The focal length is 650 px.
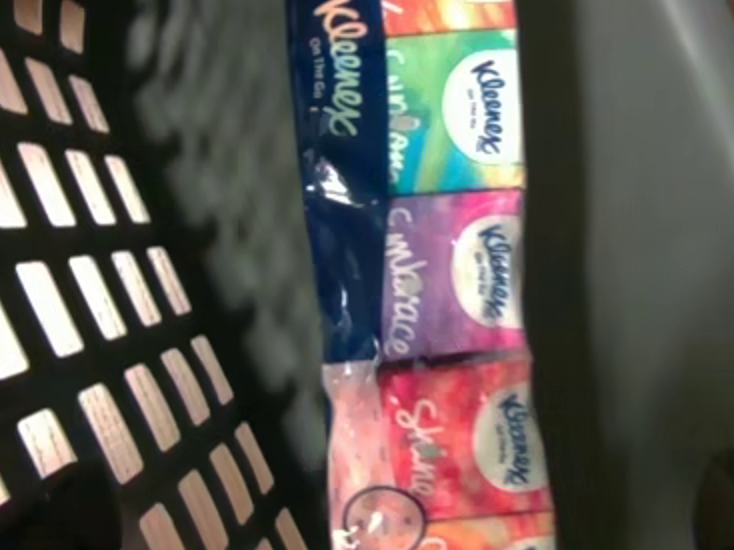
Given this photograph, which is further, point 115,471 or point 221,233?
point 221,233

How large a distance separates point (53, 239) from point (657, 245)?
0.716 feet

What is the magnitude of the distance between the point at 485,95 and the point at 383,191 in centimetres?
4.4

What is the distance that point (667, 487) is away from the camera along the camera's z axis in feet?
0.877

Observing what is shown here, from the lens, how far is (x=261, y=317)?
0.265 m

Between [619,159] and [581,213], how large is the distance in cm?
2.7

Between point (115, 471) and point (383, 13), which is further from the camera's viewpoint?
point (383, 13)

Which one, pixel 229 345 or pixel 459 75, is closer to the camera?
pixel 459 75

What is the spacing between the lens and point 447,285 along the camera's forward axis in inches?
7.93

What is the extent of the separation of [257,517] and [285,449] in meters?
0.039

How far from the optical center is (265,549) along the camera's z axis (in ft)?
0.729

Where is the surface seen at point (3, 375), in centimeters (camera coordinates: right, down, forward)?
(-8.0, 2.2, 15.1)

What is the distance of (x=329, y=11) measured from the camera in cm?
20.4

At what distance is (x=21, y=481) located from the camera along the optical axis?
14.2 centimetres

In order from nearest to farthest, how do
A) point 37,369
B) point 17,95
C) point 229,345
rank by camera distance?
1. point 37,369
2. point 17,95
3. point 229,345

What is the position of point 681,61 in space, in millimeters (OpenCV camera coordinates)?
(127, -87, 251)

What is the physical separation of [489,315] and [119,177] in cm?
13.9

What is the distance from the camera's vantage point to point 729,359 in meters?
0.260

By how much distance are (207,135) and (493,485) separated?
6.72 inches

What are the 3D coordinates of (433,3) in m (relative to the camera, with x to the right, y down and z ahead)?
(0.021, -0.085, 0.201)

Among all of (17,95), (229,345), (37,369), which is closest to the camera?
(37,369)

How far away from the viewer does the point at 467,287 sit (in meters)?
0.201

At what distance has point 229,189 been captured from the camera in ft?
0.866
